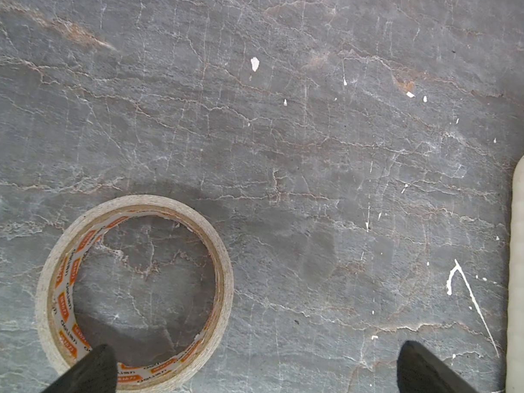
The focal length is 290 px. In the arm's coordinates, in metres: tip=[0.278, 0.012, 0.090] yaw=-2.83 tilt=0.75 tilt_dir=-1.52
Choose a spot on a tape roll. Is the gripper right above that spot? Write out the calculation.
Tape roll: pixel (46, 297)
Where the gripper would land: (225, 330)
Offset right in the image: about -0.086 m
Offset up in the image: about 0.019 m
Image right, in the arm's axes = (cos(yaw), sin(yaw)) = (cos(-2.83), sin(-2.83)) = (-0.952, -0.307)
Image up, in the arm's axes = (-sin(yaw), cos(yaw)) = (0.307, -0.952)
Move = offset right * image right + offset up * image up = -0.086 * (-0.952, -0.307) + 0.019 * (0.307, -0.952) = (0.088, 0.008) m
Goal = tip + move = (0.278, 0.012) + (0.088, 0.008) = (0.366, 0.020) m
Distance to move = sqrt(0.088^2 + 0.008^2) = 0.088 m
Lined up (within 0.02 m)? 0.088 >= 0.02, so no
